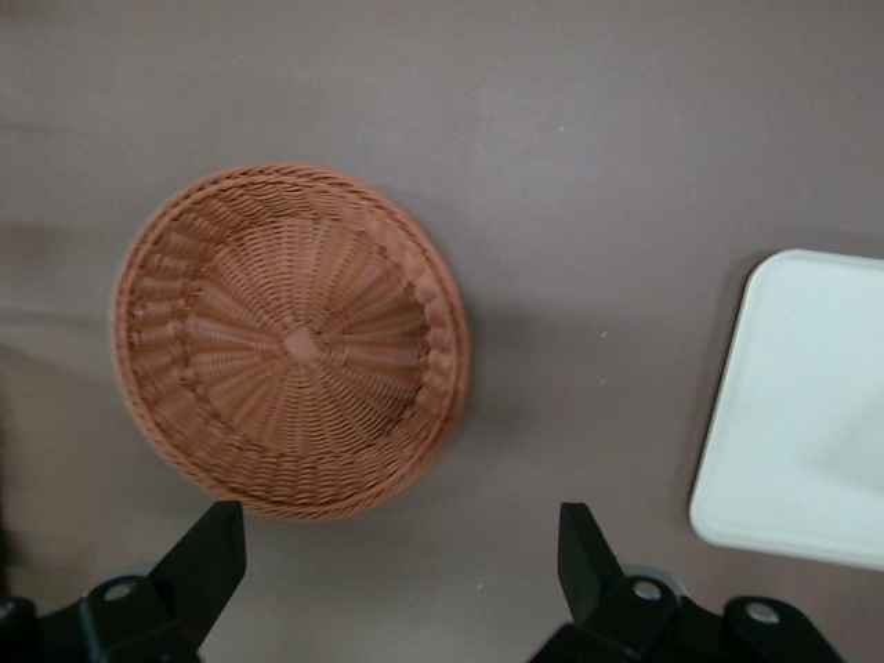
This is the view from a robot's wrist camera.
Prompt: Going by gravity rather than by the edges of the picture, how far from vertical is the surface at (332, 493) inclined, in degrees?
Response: Approx. 30 deg

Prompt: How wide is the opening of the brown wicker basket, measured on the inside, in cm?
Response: Approx. 27.2 centimetres

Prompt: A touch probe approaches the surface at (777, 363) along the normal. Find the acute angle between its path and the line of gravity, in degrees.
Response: Approx. 1 deg

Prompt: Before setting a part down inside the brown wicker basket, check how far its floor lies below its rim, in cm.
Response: Approx. 4.5 centimetres

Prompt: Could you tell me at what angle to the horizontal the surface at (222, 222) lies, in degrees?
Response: Approx. 57 deg

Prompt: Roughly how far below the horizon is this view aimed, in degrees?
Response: Approx. 77 deg

